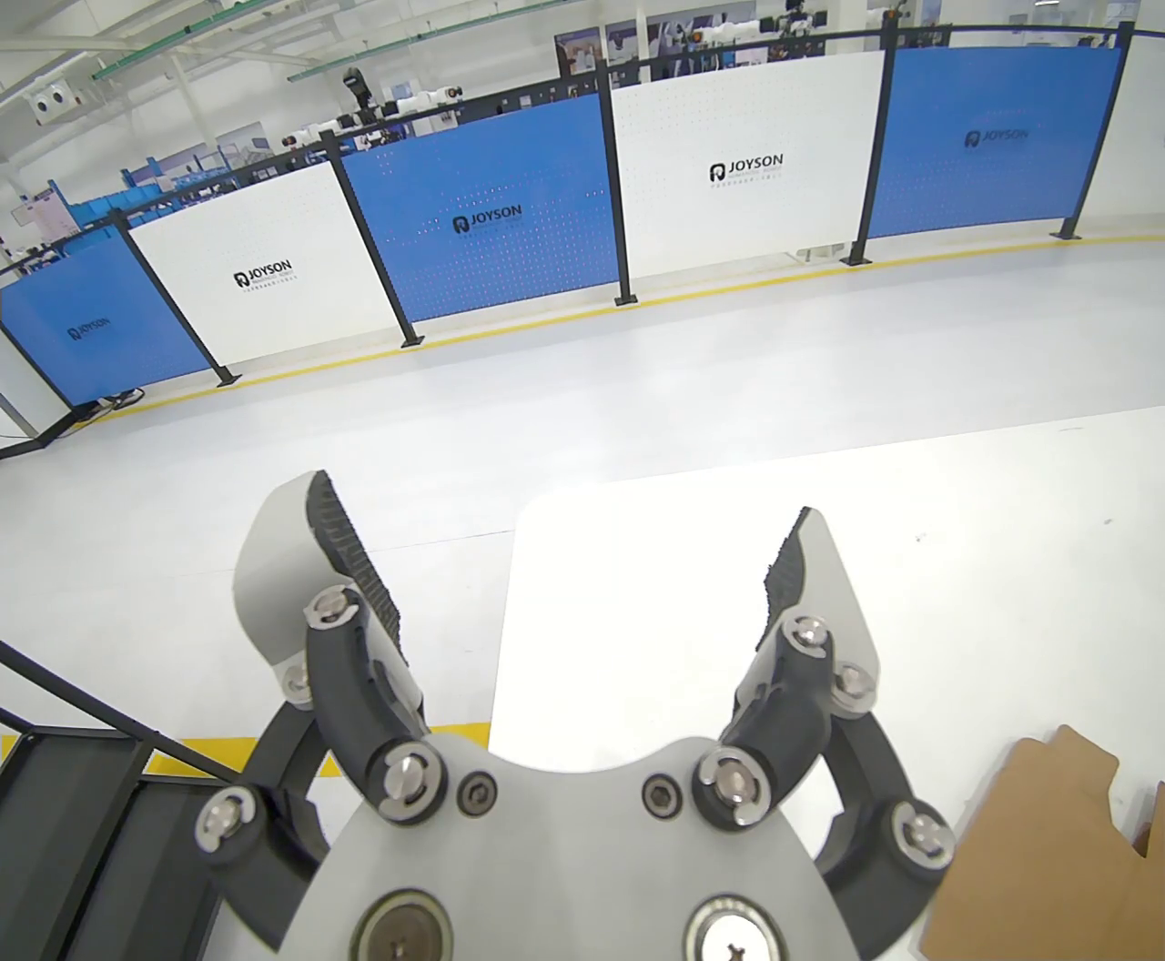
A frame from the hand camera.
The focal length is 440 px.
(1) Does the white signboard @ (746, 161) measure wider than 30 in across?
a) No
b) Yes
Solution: b
